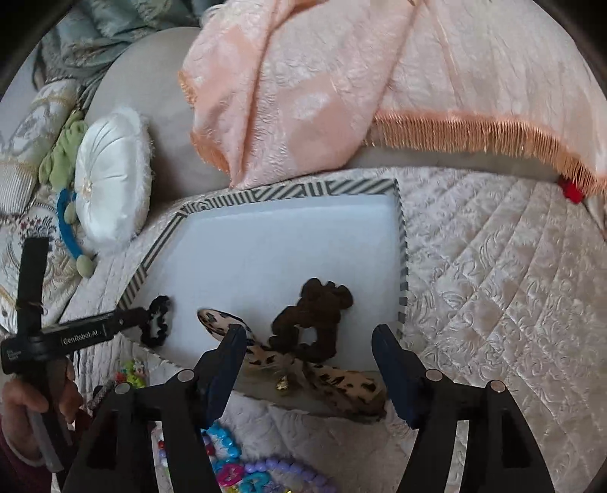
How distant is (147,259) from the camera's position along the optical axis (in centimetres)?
28.4

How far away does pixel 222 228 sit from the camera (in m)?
0.319

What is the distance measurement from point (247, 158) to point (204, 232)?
0.469 ft

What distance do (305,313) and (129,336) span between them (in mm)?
245

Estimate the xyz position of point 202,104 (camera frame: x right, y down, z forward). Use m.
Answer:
(-0.168, -0.268, 0.286)

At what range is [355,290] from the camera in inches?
7.80

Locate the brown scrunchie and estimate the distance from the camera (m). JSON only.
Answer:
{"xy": [312, 318], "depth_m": 0.166}

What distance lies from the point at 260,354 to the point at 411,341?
0.112 meters

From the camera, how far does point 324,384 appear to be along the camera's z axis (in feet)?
0.407

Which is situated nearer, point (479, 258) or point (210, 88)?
point (479, 258)

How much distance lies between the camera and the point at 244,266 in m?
0.255

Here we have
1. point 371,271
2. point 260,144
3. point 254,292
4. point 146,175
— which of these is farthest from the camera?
point 146,175

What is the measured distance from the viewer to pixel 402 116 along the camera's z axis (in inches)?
9.17

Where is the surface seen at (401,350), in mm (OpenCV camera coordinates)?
(41, 35, 89)

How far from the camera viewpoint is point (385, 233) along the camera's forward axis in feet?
0.744

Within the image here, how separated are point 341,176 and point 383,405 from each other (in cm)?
31.4

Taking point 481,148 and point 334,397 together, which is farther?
point 481,148

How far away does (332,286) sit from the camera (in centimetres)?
18.8
